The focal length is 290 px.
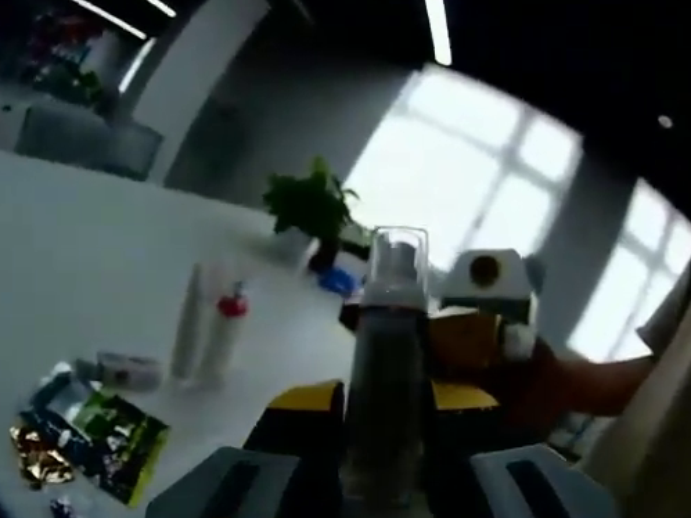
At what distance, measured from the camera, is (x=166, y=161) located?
2400mm

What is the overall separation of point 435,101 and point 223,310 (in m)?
2.596

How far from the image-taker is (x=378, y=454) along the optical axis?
0.080 metres

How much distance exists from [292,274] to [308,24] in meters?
3.052

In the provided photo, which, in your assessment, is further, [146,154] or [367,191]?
[367,191]

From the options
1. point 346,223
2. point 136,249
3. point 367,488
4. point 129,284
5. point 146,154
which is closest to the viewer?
point 367,488

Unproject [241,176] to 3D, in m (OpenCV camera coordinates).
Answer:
(-1.084, -0.839, 2.827)

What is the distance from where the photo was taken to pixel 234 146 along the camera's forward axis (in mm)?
2843

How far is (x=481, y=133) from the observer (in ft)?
7.024

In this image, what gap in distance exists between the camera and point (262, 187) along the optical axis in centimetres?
276.3

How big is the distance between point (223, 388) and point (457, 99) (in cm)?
269.5

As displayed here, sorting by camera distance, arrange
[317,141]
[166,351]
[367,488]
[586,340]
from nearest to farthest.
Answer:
[367,488]
[166,351]
[586,340]
[317,141]

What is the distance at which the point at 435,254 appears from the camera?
2279 millimetres

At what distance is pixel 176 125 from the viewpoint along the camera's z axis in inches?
88.37

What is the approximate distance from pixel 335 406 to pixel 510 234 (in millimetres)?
2376

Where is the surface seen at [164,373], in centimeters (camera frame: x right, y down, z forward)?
(-24.5, 15.0, 31.6)

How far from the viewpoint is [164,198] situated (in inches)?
37.06

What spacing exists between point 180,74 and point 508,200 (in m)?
3.028

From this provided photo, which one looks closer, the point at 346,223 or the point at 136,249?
the point at 136,249

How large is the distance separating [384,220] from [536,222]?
1.274 meters

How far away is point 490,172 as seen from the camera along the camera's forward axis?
6.946 feet

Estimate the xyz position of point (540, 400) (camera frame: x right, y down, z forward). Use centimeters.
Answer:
(17.0, 12.8, 19.6)

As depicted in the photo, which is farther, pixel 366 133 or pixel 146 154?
pixel 366 133
